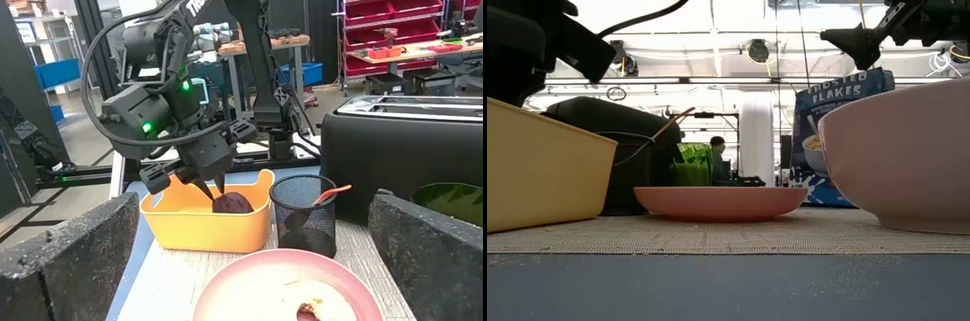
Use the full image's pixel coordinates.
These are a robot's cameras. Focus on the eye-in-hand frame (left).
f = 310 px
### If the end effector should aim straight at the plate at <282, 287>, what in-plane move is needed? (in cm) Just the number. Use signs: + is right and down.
[6.3, 23.2]

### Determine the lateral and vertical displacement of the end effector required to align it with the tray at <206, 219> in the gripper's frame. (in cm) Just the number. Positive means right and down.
[-3.3, 18.8]

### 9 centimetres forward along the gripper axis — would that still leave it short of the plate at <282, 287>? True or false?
True

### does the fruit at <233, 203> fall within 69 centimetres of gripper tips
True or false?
True

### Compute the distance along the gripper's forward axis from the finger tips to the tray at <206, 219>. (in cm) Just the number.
27.6

